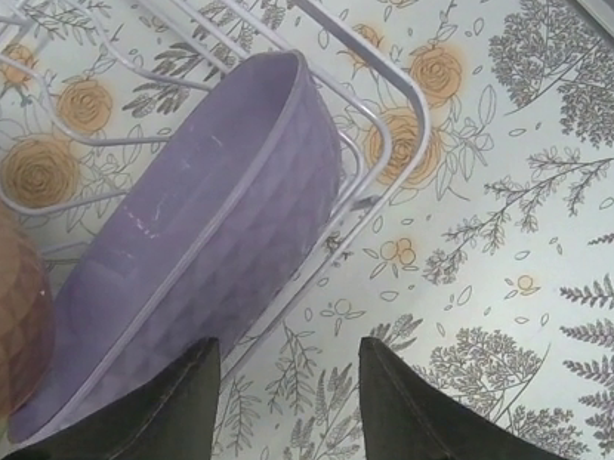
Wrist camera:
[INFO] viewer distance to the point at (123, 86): 11.6 in
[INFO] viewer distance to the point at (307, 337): 11.5 in
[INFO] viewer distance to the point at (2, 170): 11.4 in
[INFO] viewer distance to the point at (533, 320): 11.7 in
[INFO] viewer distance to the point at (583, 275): 11.8 in
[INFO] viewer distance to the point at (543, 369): 11.7 in
